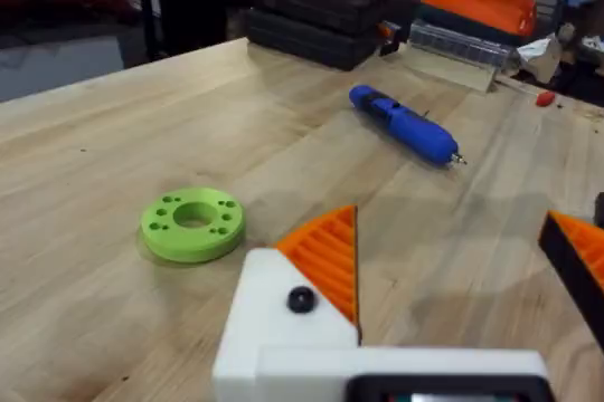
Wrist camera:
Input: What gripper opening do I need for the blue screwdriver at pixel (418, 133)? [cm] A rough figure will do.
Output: ~4 centimetres
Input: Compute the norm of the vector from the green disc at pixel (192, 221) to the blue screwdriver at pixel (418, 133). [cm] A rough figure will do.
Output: ~31 centimetres
